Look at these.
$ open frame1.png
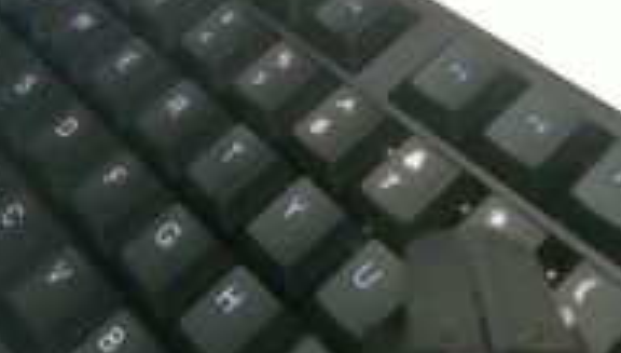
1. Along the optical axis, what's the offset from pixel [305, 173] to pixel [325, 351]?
-2.4 cm
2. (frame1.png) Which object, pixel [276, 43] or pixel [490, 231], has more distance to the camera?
pixel [276, 43]
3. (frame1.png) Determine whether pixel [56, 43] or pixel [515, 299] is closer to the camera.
pixel [515, 299]
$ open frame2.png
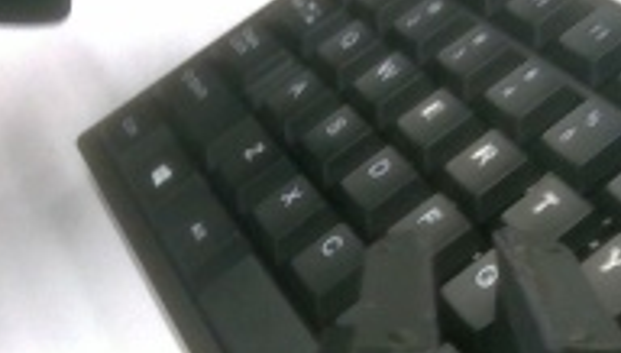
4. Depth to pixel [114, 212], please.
18.6 cm
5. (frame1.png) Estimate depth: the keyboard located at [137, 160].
14.5 cm
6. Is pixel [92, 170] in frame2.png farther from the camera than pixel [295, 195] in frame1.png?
yes
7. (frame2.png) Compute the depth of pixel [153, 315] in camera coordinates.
17.7 cm
